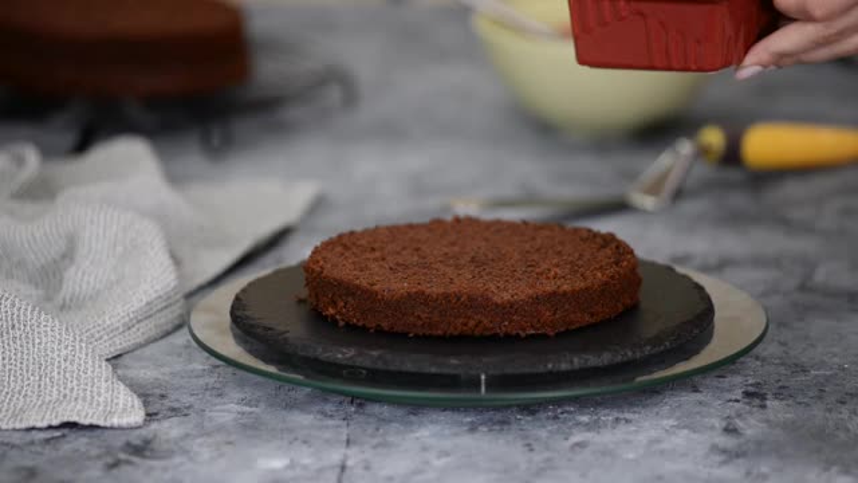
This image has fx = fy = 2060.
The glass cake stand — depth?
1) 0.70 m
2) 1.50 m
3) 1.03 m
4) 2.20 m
3) 1.03 m
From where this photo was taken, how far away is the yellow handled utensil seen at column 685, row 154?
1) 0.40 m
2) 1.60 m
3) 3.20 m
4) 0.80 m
2) 1.60 m
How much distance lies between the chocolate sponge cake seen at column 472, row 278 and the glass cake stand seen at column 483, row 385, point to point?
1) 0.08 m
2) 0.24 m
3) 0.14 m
1) 0.08 m
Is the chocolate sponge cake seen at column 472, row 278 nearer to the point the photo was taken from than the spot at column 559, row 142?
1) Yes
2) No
1) Yes
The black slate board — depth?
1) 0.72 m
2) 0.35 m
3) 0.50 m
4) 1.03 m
4) 1.03 m
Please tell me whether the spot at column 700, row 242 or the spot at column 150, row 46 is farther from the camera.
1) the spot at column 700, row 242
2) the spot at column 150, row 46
2) the spot at column 150, row 46
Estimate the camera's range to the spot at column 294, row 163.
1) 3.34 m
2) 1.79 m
2) 1.79 m
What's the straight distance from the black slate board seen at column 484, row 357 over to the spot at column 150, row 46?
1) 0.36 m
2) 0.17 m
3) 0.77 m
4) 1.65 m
3) 0.77 m
